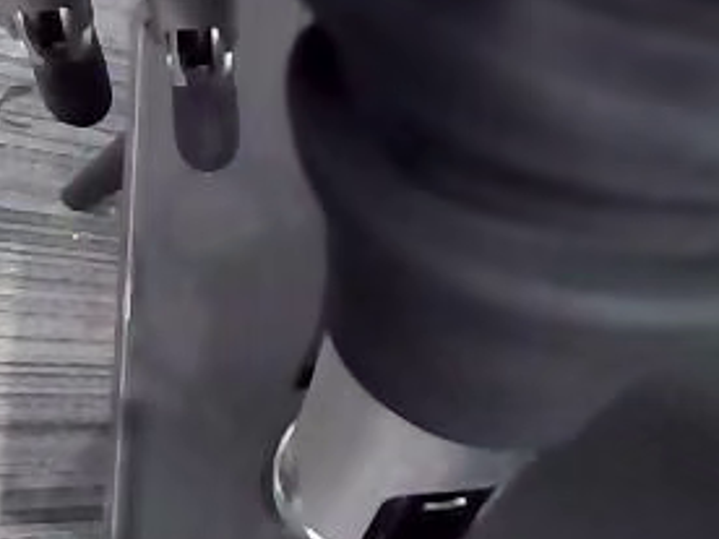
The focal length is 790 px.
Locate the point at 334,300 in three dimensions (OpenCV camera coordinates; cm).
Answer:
(-0.3, 0.4, 9.5)

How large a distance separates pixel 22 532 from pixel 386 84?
625 mm

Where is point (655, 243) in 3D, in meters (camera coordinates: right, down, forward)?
(0.026, -0.002, 0.072)

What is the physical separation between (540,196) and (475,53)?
0.014 meters

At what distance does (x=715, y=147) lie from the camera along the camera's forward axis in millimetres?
66

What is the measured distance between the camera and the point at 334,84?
7.4cm

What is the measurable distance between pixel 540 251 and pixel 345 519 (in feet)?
0.230

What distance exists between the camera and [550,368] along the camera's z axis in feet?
0.278

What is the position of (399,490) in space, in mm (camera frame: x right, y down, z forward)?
(5, 32, 116)

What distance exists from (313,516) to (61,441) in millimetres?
550

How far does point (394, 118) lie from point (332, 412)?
55 mm

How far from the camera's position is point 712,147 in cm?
6.6

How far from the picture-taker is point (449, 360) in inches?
3.48

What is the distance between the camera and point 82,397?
2.081 ft

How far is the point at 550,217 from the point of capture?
0.231ft

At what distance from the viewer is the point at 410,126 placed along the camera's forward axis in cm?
7.0

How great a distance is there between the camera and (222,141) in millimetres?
177

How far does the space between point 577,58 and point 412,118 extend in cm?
1.4
